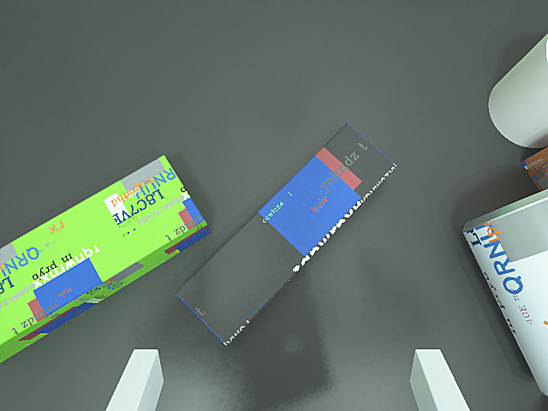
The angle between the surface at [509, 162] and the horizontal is 0°.
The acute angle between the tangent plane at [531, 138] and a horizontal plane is 90°.
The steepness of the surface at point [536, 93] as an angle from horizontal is 89°.
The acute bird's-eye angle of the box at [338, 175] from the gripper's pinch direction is 46°.
